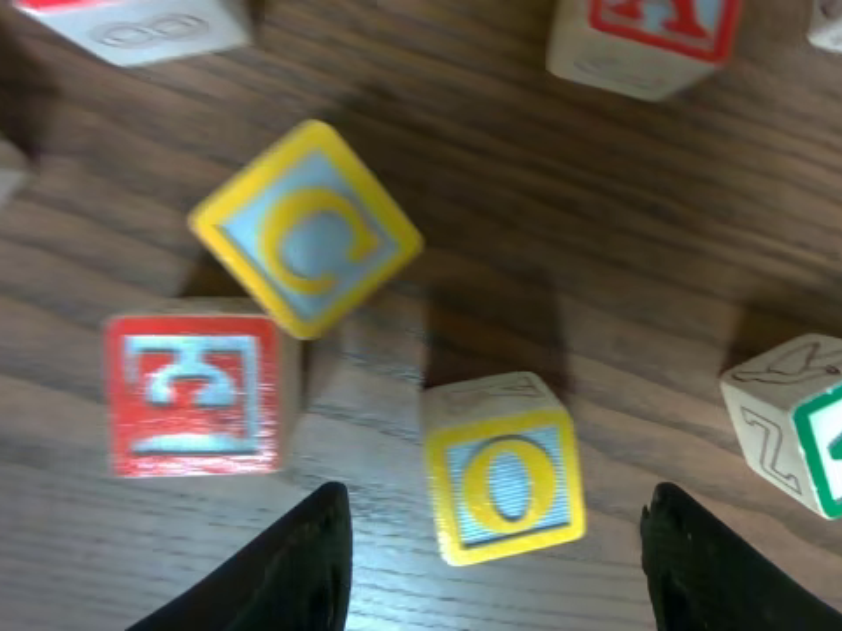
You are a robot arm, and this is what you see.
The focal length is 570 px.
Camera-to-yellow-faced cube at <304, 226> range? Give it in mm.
101mm
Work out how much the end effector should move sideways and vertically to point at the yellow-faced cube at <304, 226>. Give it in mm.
33mm to the left / 42mm up
